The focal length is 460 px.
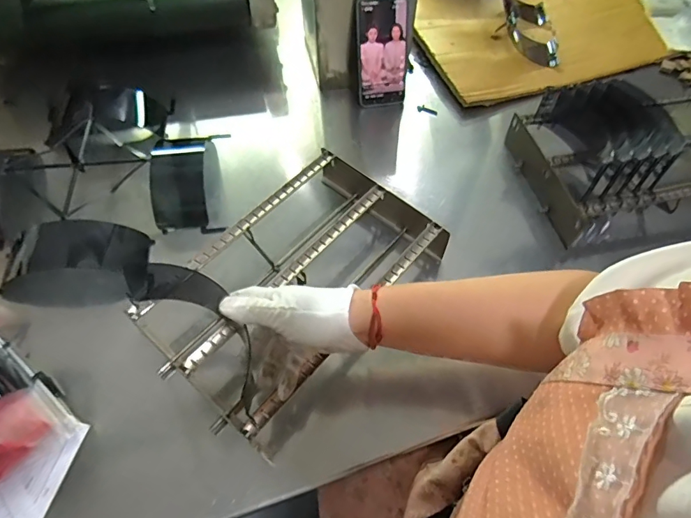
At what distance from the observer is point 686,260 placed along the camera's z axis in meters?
0.30

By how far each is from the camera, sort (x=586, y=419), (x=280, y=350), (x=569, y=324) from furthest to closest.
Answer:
(x=280, y=350)
(x=569, y=324)
(x=586, y=419)

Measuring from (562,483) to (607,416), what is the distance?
0.04 metres

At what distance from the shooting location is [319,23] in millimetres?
651

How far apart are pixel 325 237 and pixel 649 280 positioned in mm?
327

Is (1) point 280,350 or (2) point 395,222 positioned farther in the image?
(2) point 395,222

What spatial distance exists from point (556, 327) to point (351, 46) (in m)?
0.52

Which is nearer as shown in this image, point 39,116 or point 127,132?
point 127,132

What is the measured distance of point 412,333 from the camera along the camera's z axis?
0.39 m

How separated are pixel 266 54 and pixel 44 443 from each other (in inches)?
24.00

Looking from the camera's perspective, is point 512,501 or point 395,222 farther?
point 395,222

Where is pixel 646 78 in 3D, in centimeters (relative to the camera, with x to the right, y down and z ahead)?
(55.8, -33.5, 78.1)

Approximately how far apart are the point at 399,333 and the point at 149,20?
61.9cm

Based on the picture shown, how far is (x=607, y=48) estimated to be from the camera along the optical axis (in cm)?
85.2

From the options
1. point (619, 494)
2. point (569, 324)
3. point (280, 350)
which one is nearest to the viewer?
point (619, 494)

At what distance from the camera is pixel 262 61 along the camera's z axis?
2.503ft

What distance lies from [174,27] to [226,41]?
0.08 meters

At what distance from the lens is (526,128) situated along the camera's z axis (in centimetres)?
63.7

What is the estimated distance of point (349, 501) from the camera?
1.656ft

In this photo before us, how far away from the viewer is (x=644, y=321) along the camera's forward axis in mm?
239

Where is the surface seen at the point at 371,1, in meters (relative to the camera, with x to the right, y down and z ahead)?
(0.038, -0.357, 0.610)

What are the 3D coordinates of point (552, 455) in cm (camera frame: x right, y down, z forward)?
(11.2, 10.5, 24.2)

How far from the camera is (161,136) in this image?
0.68 metres
